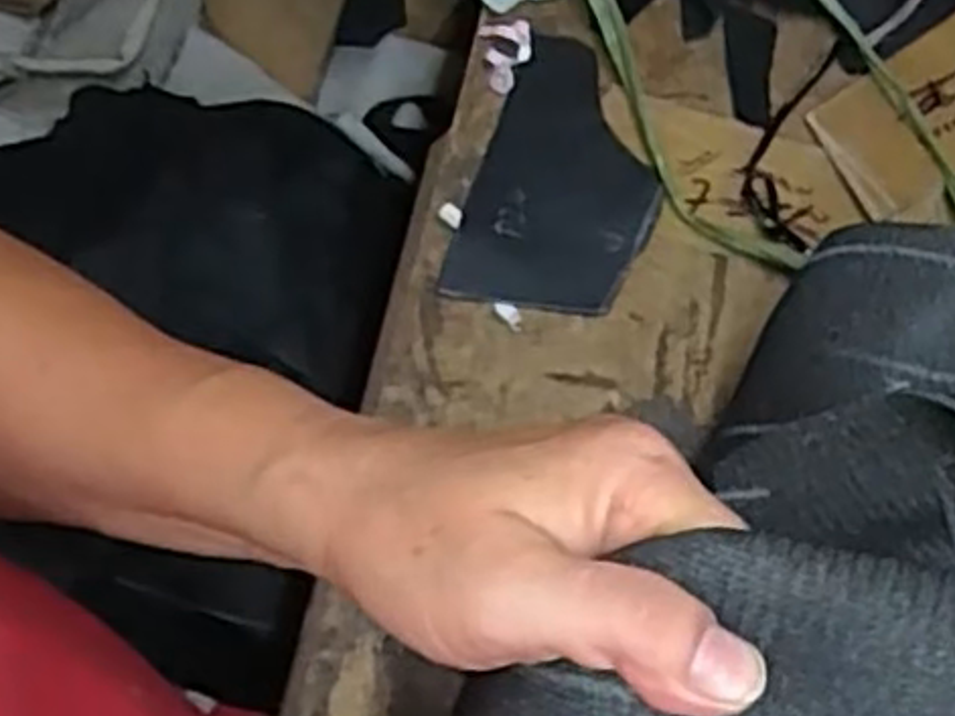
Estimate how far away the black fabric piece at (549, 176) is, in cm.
58.9
